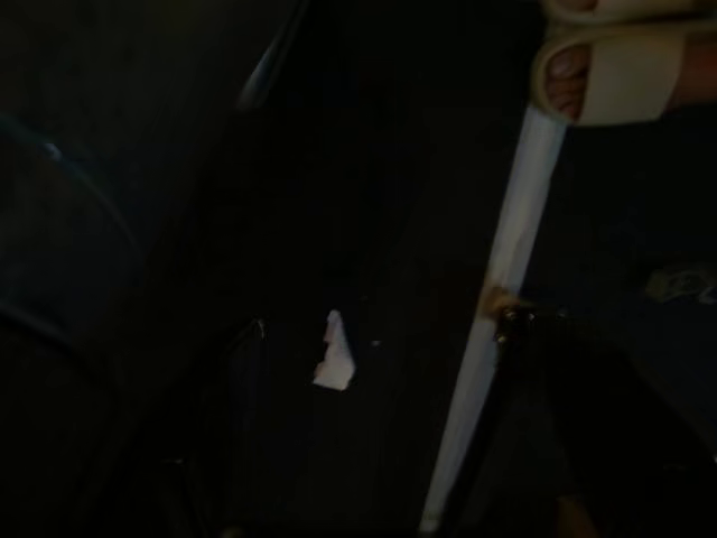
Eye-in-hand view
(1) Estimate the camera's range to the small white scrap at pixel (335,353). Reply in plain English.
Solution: The small white scrap at pixel (335,353) has a depth from the camera of 0.629 meters.
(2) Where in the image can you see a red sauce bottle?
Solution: This image doesn't seem to have a red sauce bottle in it.
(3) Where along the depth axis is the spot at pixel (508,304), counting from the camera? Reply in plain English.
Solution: Relative to the camera, the spot at pixel (508,304) sits at a depth of 0.590 meters.
